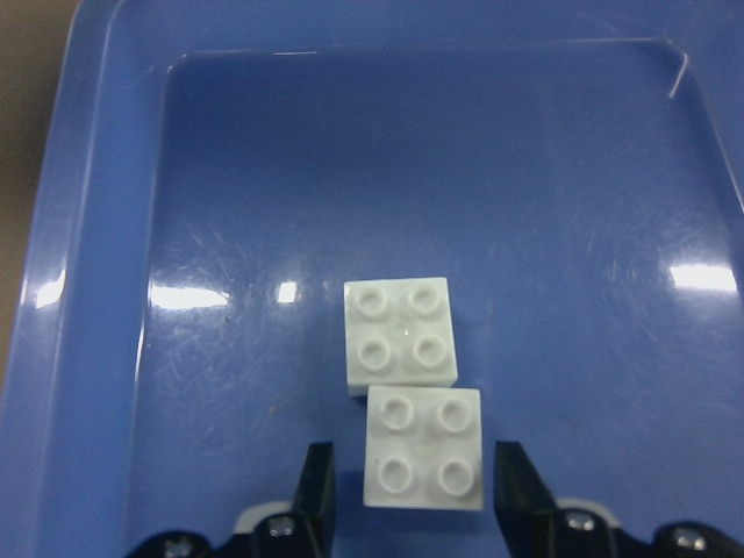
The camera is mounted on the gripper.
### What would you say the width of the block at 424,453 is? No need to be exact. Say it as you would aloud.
Three centimetres

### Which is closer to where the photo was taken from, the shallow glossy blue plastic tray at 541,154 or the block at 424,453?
The block

